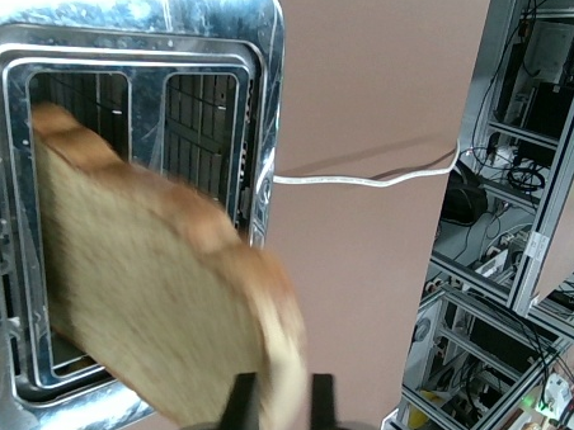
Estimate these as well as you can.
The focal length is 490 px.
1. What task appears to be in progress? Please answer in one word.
Toasting
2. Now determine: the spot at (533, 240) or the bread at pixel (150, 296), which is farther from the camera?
spot at (533, 240)
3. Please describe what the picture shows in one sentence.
A slice of bread is positioned at a slot of a shiny metallic toaster near dark gripper fingers, with a white cord on a plain surface and metal framing with cables in the background.
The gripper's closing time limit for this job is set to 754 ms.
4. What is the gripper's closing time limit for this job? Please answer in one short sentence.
The gripper's closing time limit is 754 ms.
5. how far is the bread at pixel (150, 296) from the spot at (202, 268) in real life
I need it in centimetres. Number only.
3.3
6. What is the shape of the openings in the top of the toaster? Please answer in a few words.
Rectangular with rounded corners
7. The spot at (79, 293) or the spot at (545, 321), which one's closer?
spot at (79, 293)
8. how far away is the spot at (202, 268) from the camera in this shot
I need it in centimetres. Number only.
17.1
